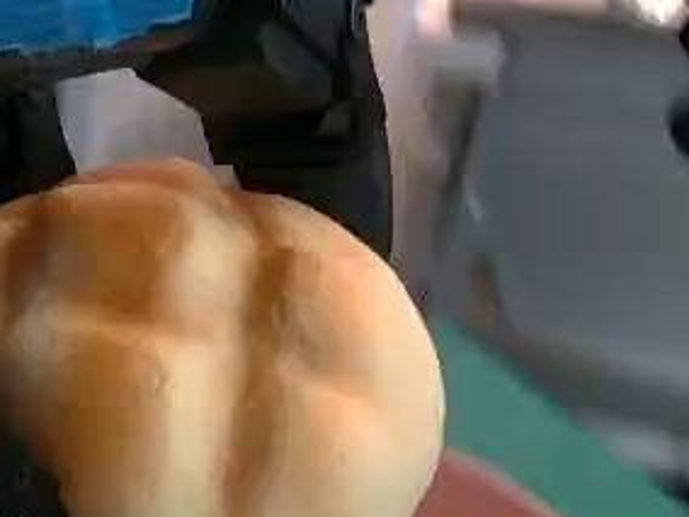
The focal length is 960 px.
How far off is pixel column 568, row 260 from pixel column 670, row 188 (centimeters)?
13.7 cm.
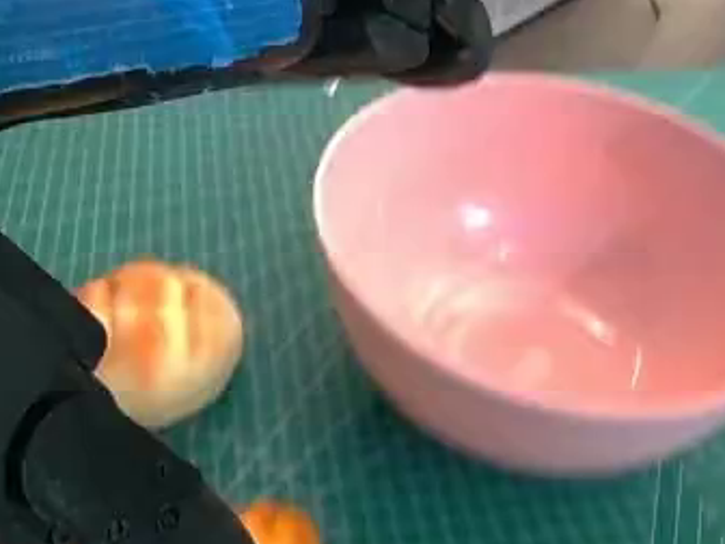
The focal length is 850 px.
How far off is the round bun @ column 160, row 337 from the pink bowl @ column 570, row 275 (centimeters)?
20.3 cm.
